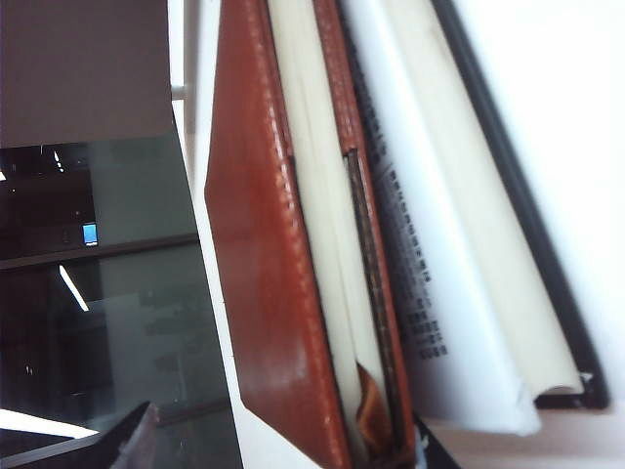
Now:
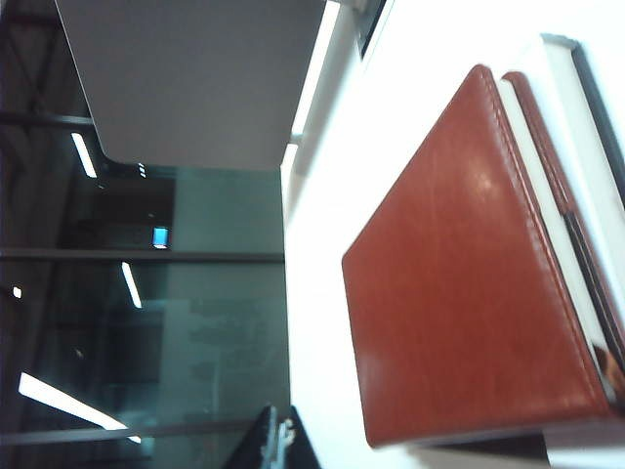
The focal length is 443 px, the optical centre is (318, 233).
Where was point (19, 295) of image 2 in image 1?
out of view
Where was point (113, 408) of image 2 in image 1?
[81, 417]
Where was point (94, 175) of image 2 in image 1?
[3, 178]
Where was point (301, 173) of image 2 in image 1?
[192, 132]
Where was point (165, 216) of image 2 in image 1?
[89, 211]
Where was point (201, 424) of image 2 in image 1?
[174, 413]
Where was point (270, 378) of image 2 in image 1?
hidden
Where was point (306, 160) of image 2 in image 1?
[192, 116]
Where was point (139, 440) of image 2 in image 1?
hidden
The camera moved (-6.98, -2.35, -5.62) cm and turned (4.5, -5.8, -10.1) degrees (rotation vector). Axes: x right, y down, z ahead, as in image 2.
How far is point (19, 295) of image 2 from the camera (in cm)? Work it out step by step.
Same point in image 1: out of view, so can't triangulate
Depth by eye ≈ 277.1 cm
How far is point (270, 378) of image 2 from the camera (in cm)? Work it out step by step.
Same point in image 1: hidden, so can't triangulate
Depth by eye ≈ 280.9 cm
